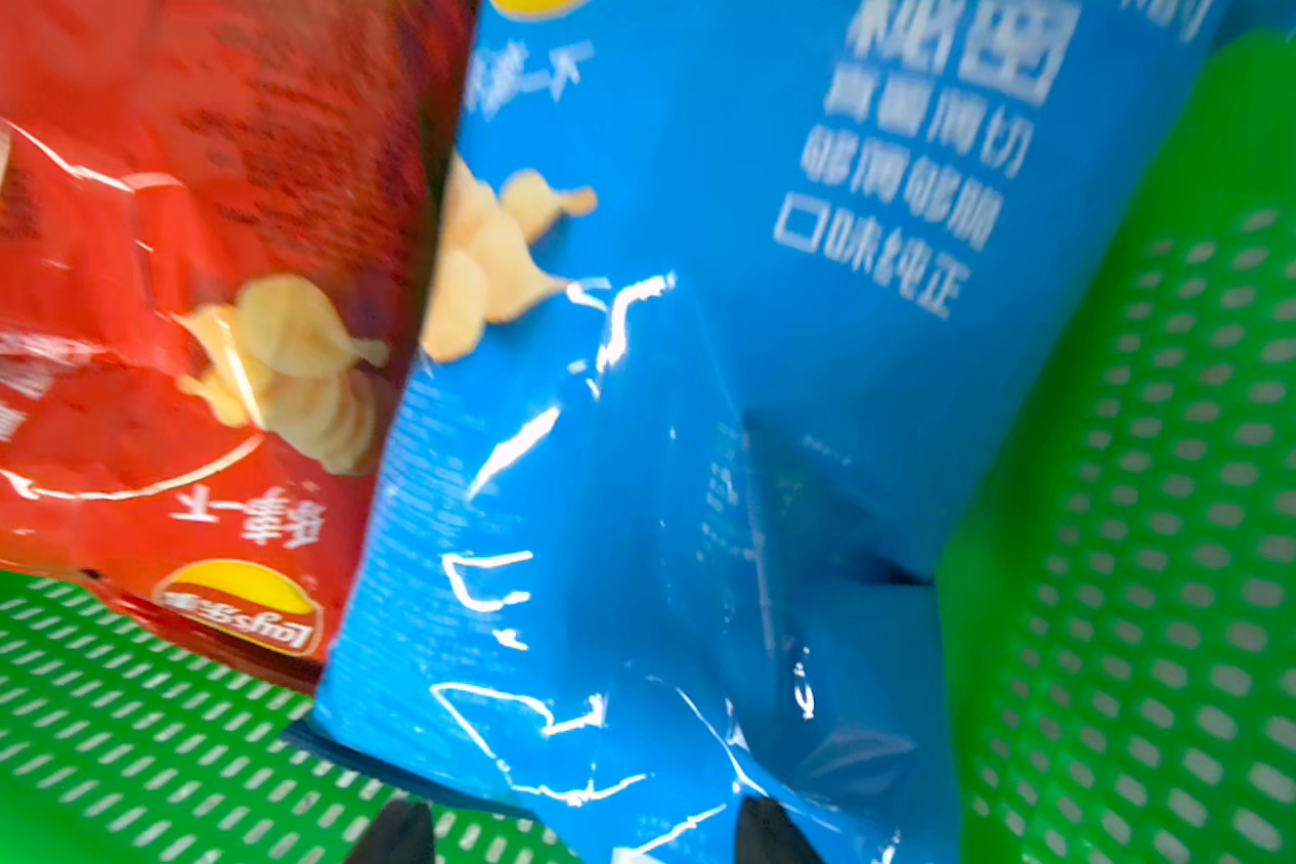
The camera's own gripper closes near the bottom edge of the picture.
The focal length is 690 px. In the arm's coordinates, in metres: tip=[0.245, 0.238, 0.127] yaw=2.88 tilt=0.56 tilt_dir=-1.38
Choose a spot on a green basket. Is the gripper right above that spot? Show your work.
Green basket: at (1263, 561)
Spot straight below the gripper: (638, 735)
Offset right in the picture ≈ 0.102 m
Offset up in the picture ≈ 0.033 m
Picture right, in the arm's axes = (cos(yaw), sin(yaw)) = (cos(2.88), sin(2.88)) = (-0.966, 0.259)
Picture up, in the arm's axes = (-sin(yaw), cos(yaw)) = (-0.259, -0.966)
Move = offset right · picture right + offset up · picture up = 0.102 · (-0.966, 0.259) + 0.033 · (-0.259, -0.966) = (-0.107, -0.005) m
New position = tip + move = (0.245, 0.238) + (-0.107, -0.005) = (0.138, 0.233) m
Length of the move = √((-0.107)² + (-0.005)²) = 0.107 m
Lined up (within 0.02 m)? 0.107 ≥ 0.02, so no
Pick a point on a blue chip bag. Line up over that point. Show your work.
Blue chip bag: at (798, 165)
Spot straight below the gripper: (638, 735)
Offset right in the picture ≈ 0.029 m
Offset up in the picture ≈ 0.094 m
Picture right, in the arm's axes = (cos(yaw), sin(yaw)) = (cos(2.88), sin(2.88)) = (-0.966, 0.259)
Picture up, in the arm's axes = (-sin(yaw), cos(yaw)) = (-0.259, -0.966)
Move = offset right · picture right + offset up · picture up = 0.029 · (-0.966, 0.259) + 0.094 · (-0.259, -0.966) = (-0.052, -0.083) m
New position = tip + move = (0.245, 0.238) + (-0.052, -0.083) = (0.193, 0.155) m
Length of the move = √((-0.052)² + (-0.083)²) = 0.098 m
Already lined up (within 0.02 m)? 0.098 ≥ 0.02, so no
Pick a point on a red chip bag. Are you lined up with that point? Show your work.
Red chip bag: at (116, 416)
Spot straight below the gripper: (638, 735)
Offset right in the picture ≈ -0.129 m
Offset up in the picture ≈ 0.058 m
Picture right, in the arm's axes = (cos(yaw), sin(yaw)) = (cos(2.88), sin(2.88)) = (-0.966, 0.259)
Picture up, in the arm's axes = (-sin(yaw), cos(yaw)) = (-0.259, -0.966)
Move = offset right · picture right + offset up · picture up = -0.129 · (-0.966, 0.259) + 0.058 · (-0.259, -0.966) = (0.110, -0.089) m
New position = tip + move = (0.245, 0.238) + (0.110, -0.089) = (0.355, 0.149) m
Length of the move = √(0.110² + (-0.089)²) = 0.141 m
Lined up (within 0.02 m)? 0.141 ≥ 0.02, so no
